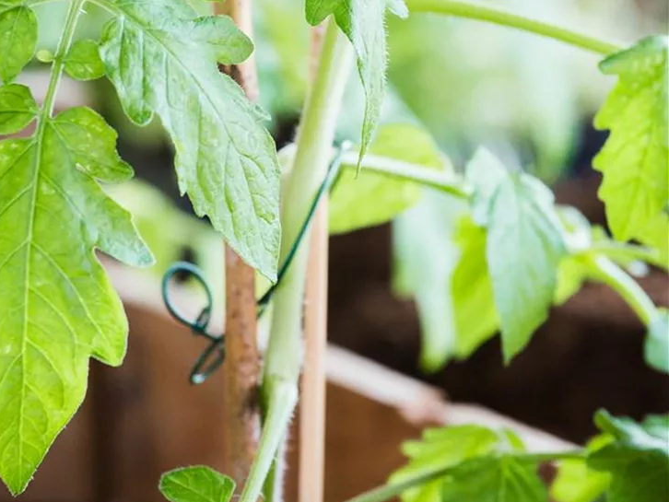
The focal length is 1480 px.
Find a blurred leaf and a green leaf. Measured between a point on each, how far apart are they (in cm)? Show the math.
Blurred leaf: at (381, 186), depth: about 42.4 cm
Green leaf: at (32, 285), depth: about 30.5 cm
Difference in the image plane: about 8.7 cm
Depth difference = 42.4 - 30.5 = 11.9 cm
Distance = sqrt(difference in the image plane^2 + depth difference^2) = sqrt(8.7^2 + 11.9^2) = 14.7 cm
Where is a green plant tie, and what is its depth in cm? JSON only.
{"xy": [206, 313], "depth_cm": 39.7}
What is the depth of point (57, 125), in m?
0.31
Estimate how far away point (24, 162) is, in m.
0.31
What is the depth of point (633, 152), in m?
0.35
